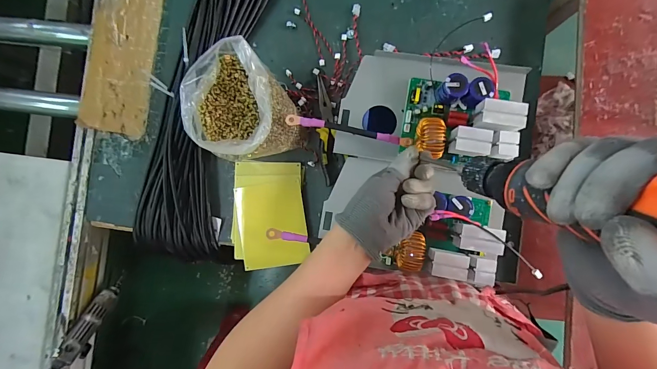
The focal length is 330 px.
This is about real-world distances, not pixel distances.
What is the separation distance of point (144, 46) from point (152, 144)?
0.20 m

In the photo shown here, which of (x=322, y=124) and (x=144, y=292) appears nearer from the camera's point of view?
(x=322, y=124)

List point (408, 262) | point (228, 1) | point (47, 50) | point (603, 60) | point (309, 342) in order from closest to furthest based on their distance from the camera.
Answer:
1. point (309, 342)
2. point (408, 262)
3. point (603, 60)
4. point (228, 1)
5. point (47, 50)

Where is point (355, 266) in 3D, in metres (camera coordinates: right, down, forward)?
(0.029, 0.088, 0.350)

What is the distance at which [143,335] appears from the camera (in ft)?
4.51

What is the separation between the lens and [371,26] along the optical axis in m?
0.61

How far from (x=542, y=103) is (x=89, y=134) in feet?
3.68

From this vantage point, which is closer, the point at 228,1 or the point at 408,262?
the point at 408,262

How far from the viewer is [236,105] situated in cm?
53.9

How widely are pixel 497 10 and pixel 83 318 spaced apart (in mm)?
971

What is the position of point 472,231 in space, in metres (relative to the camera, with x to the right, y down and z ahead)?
(0.189, 0.061, 0.426)

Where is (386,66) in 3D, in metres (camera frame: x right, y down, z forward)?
(0.091, -0.186, 0.513)

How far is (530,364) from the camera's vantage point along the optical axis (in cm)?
22.1

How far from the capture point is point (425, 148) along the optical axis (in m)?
0.45

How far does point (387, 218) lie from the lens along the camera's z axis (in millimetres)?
354

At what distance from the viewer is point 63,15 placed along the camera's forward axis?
859mm

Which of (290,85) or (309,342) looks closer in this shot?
(309,342)

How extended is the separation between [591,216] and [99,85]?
0.76m

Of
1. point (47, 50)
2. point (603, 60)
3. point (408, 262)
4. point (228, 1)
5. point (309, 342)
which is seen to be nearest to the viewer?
point (309, 342)

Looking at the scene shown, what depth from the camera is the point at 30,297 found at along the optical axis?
63.5 centimetres

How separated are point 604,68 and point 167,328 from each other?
1675 millimetres

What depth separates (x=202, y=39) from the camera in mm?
600

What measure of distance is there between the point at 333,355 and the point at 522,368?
12.7cm
